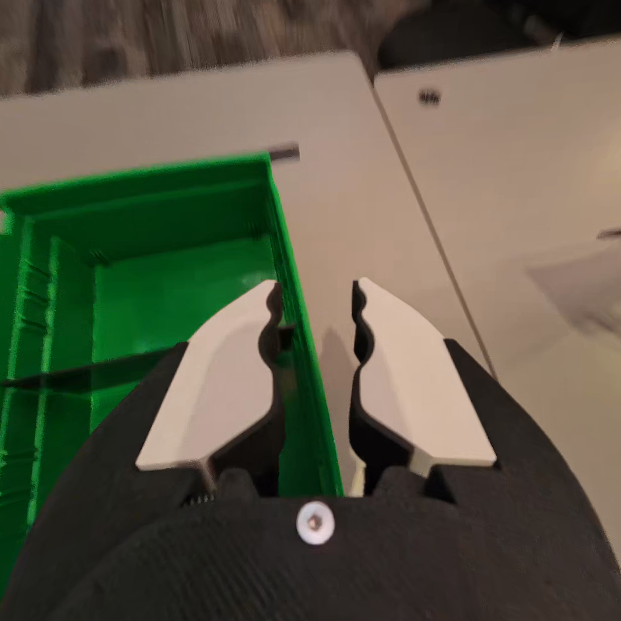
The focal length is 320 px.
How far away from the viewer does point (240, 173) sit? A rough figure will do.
about 27cm

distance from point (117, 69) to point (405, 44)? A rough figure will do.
about 140cm

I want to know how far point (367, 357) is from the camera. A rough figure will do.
about 10cm

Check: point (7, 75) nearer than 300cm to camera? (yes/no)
yes

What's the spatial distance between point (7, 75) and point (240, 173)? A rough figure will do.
about 205cm

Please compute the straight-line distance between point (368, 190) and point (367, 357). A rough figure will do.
about 32cm

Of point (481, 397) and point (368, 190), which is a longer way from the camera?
point (368, 190)

